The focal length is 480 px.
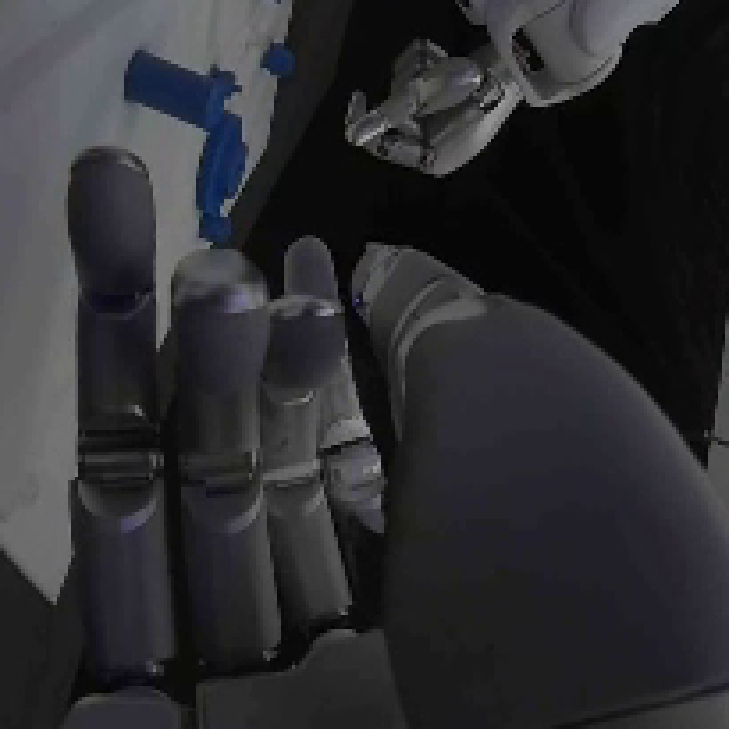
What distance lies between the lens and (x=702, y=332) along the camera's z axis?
3.411 feet

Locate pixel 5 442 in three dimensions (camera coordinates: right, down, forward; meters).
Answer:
(-0.141, 0.025, 0.161)

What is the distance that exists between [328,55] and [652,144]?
0.778 meters

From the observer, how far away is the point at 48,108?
0.431ft

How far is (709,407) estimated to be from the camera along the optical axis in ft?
3.491

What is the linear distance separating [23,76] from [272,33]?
11.45 inches

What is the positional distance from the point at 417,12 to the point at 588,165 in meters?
0.455

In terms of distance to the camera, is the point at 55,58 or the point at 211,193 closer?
the point at 55,58

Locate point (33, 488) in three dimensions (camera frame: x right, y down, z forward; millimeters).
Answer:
(-155, 47, 196)

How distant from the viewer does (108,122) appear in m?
0.170

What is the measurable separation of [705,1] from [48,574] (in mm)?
1544

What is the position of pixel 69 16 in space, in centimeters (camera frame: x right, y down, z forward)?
(-10.8, -9.6, 13.7)

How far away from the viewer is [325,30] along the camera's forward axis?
63.1 cm

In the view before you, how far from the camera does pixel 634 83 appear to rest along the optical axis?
3.046 feet

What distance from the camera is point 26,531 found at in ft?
0.656

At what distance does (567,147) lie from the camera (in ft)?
3.036

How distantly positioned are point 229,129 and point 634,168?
0.989 meters

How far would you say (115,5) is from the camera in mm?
152

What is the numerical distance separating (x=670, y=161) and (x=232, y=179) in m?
1.087
